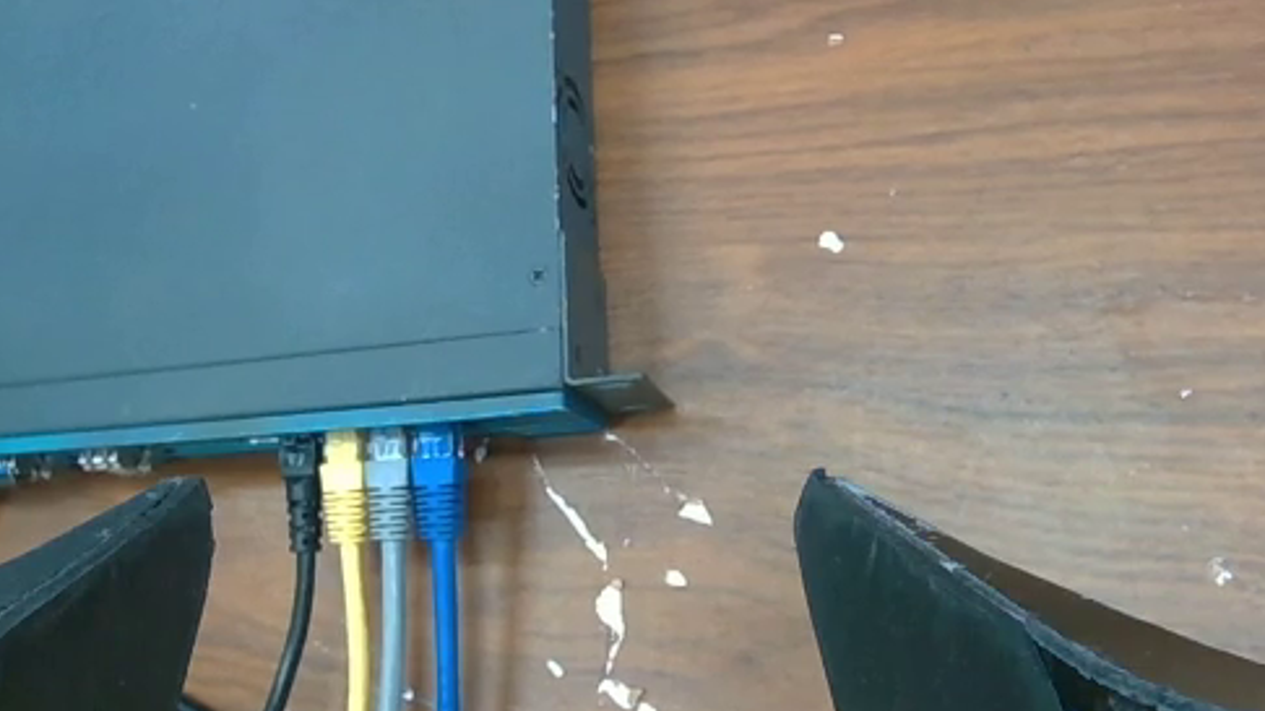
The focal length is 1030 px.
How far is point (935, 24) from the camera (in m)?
0.28
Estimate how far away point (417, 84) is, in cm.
28.4
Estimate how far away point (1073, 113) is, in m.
0.26
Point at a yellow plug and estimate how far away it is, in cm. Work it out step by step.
Location: (342, 462)
Edge pixels: (340, 430), (346, 542)
Apparent span = √((346 − 340)² + (542 − 430)²) = 112 px
Real span ≈ 3.1 cm
Distance = focal length × real span / apparent span = 1030 × 3.1 / 112 = 28.5 cm
